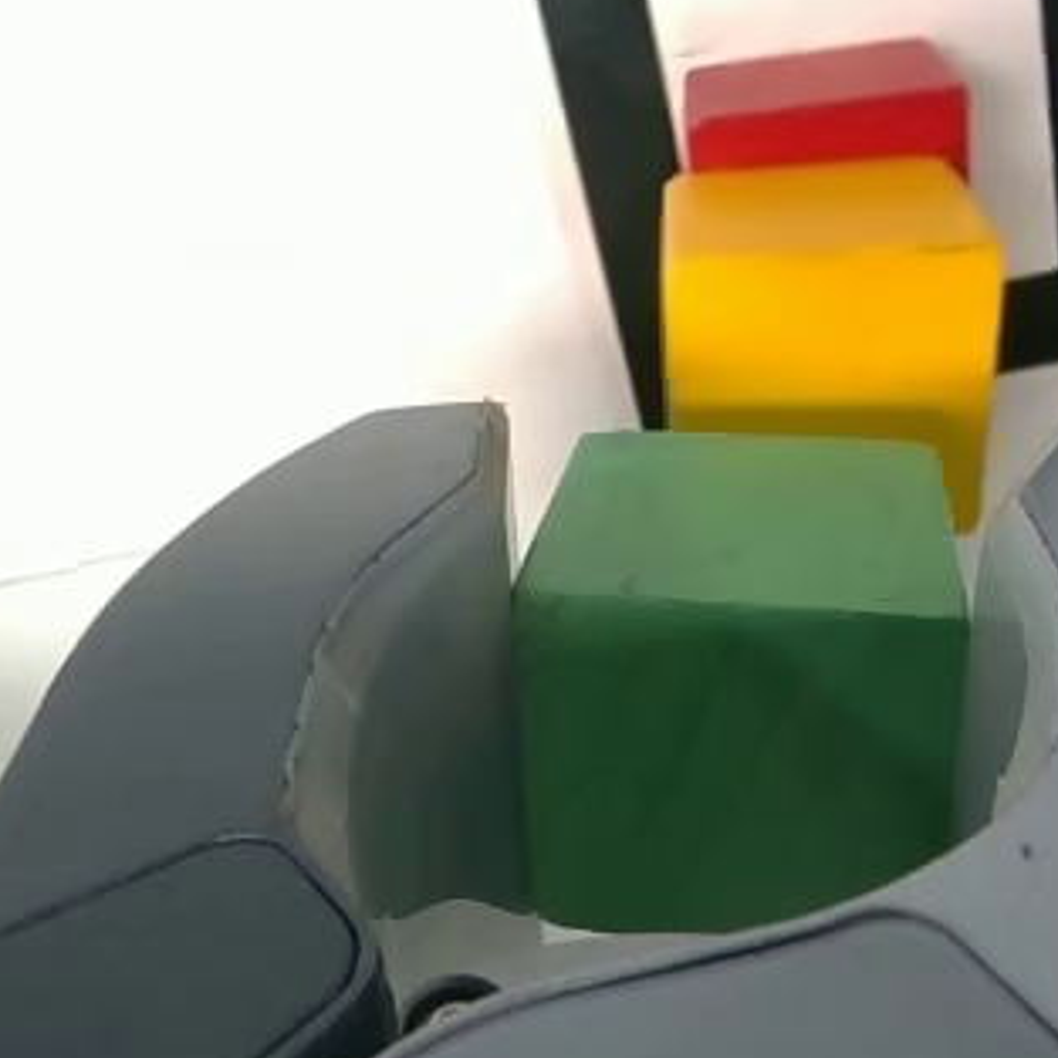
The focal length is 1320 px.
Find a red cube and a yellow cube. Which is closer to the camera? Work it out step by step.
Red cube: pixel (823, 103), depth ≈ 19.1 cm
Yellow cube: pixel (829, 329), depth ≈ 16.1 cm
Compare the depths: 16.1 < 19.1
Answer: yellow cube
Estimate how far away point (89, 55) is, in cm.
23.4
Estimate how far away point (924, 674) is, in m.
0.110
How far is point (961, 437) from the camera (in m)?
0.163
